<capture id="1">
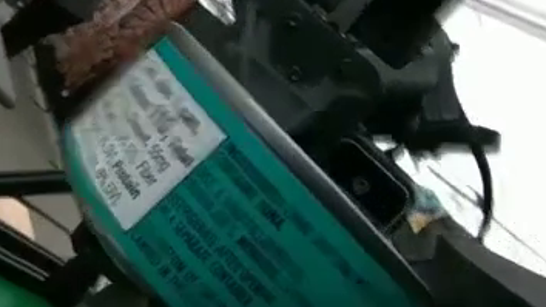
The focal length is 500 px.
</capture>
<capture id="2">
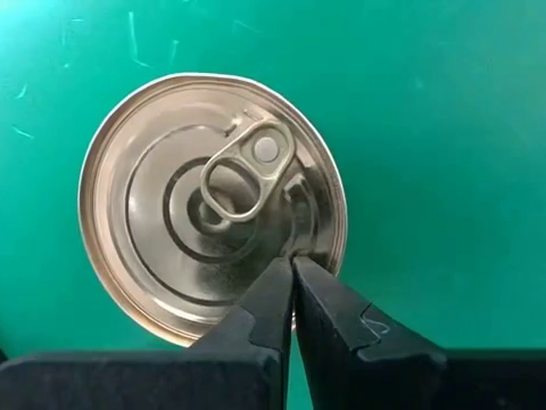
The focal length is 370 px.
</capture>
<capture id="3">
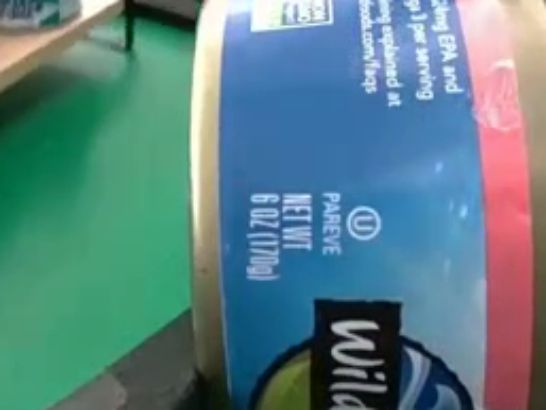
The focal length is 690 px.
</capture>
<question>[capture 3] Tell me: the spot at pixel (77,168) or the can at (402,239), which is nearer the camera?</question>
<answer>the can at (402,239)</answer>
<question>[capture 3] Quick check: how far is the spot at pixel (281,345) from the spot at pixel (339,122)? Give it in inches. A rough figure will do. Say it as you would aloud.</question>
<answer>one inch</answer>
